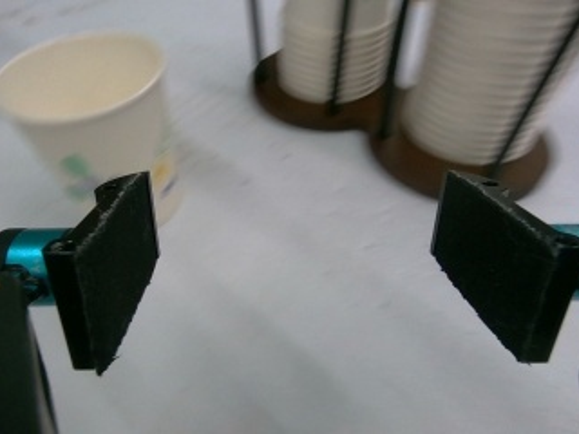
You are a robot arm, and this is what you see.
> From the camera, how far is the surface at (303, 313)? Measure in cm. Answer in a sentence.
Seen from the camera, the surface at (303, 313) lies at a depth of 17.4 cm.
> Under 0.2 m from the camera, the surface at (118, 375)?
yes
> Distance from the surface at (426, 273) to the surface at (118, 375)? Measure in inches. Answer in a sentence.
Between the surface at (118, 375) and the surface at (426, 273), the distance is 5.6 in.
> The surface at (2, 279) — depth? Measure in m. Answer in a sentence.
The distance from the camera to the surface at (2, 279) is 0.064 m.
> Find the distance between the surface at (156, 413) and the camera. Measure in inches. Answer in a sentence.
The surface at (156, 413) appears at a camera distance of 5.7 in.
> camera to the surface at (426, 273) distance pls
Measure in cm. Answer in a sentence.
Relative to the camera, the surface at (426, 273) sits at a depth of 18.9 cm.
